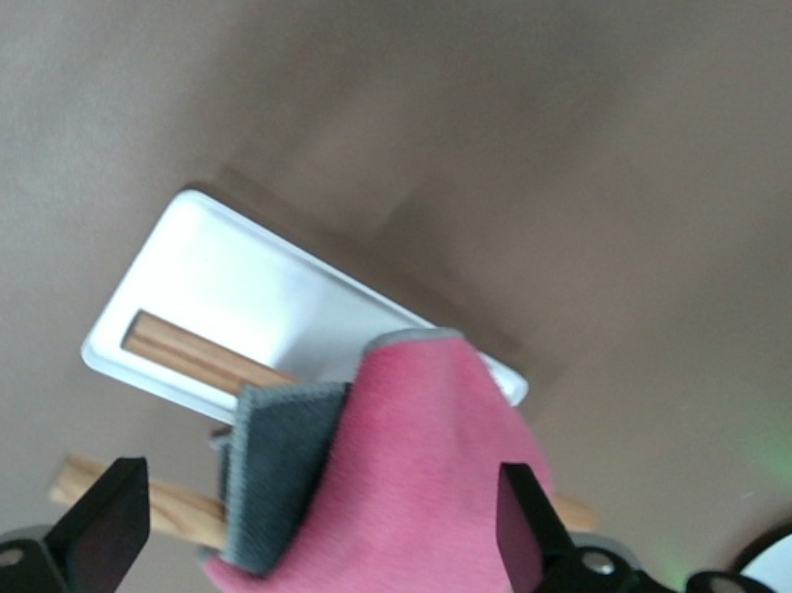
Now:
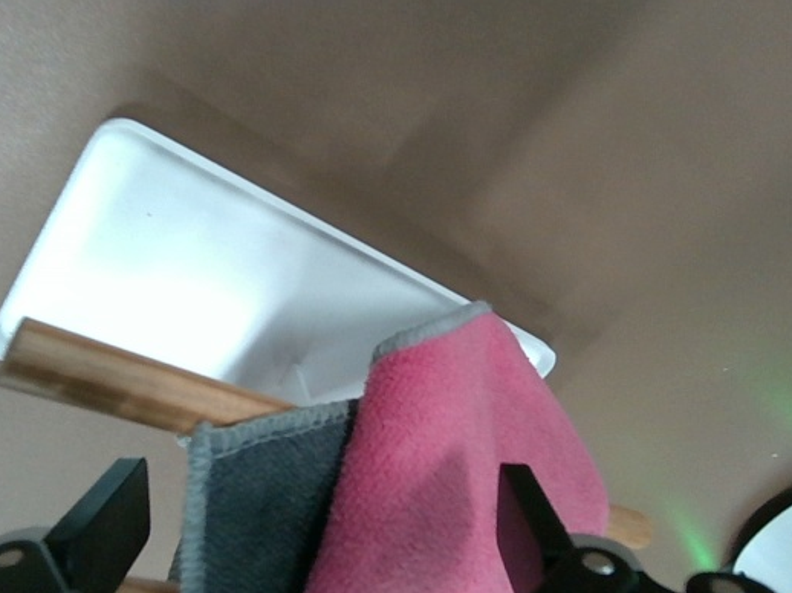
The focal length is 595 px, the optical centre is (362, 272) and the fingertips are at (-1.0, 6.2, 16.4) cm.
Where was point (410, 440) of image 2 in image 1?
[386, 407]
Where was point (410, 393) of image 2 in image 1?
[386, 375]
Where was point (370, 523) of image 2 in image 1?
[357, 460]
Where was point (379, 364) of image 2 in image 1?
[366, 356]
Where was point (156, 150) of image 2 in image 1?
[214, 213]
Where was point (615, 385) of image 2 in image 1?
[586, 416]
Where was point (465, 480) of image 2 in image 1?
[428, 442]
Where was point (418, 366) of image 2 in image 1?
[393, 357]
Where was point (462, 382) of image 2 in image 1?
[427, 374]
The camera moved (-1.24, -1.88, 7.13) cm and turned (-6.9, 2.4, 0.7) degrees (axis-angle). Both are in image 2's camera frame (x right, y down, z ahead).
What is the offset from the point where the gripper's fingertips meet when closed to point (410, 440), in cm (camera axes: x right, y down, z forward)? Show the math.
In image 1: (386, 407)
Lens distortion: small
Without the rotation = (386, 407) rotated by (6.9, -2.4, -0.7) degrees = (362, 333)
Disparity in y = 333 - 440 = -107 px
Pixels from centre = 333 - 272 = 61 px
Depth = (focal length * move down - pixels from centre * move ahead) / disparity = (595 * (-1.88) - 61 * 7.13) / (-107) = (-1118.6 - 434.93) / (-107) = -1553.53 / (-107) = 14.5 cm
Right of the camera = (x - centre x) * depth / focal length = (410 - 362) * 14.5 / 595 = 1.2 cm
Down from the camera = (y - centre y) * depth / focal length = (440 - 272) * 14.5 / 595 = 4.1 cm
From the fingertips = (right, down, depth) - fingertips = (1.2, 4.1, 14.5) - (-1.0, 6.2, 16.4) = (2.2, -2.1, -1.9) cm
Between the fingers? no
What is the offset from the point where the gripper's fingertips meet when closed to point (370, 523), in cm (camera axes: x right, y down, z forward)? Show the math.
In image 1: (357, 460)
Lens distortion: small
Without the rotation = (357, 460) rotated by (6.9, -2.4, -0.7) degrees = (334, 384)
Disparity in y = 384 - 523 = -139 px
Pixels from centre = 384 - 272 = 112 px
Depth = (focal length * move down - pixels from centre * move ahead) / disparity = (595 * (-1.88) - 112 * 7.13) / (-139) = (-1118.6 - 798.56) / (-139) = -1917.16 / (-139) = 13.8 cm
Right of the camera = (x - centre x) * depth / focal length = (370 - 362) * 13.8 / 595 = 0.2 cm
Down from the camera = (y - centre y) * depth / focal length = (523 - 272) * 13.8 / 595 = 5.8 cm
From the fingertips = (right, down, depth) - fingertips = (0.2, 5.8, 13.8) - (-1.0, 6.2, 16.4) = (1.2, -0.4, -2.6) cm
Between the fingers? maybe
